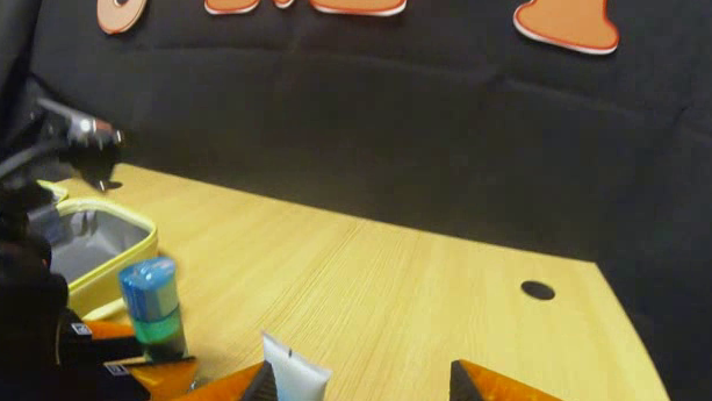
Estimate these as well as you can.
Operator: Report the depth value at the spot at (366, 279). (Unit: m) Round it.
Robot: 0.48 m
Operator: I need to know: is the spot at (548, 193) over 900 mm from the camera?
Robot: no
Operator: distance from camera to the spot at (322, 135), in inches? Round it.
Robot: 24 in
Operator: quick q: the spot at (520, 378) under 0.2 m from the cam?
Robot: no
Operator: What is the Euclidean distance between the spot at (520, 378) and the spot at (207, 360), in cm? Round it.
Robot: 31 cm
